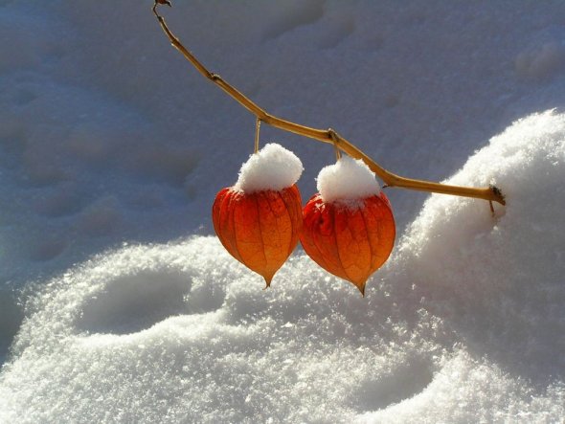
1. How long is it, the snow cap on pod at pixel <269, 169>, in metres? Tell me briefly.
About 0.034 metres, I think.
2. Please report the distance between the lens and the snow cap on pod at pixel <269, 169>. [metres] Tell me briefly.
Somewhere near 0.549 metres.
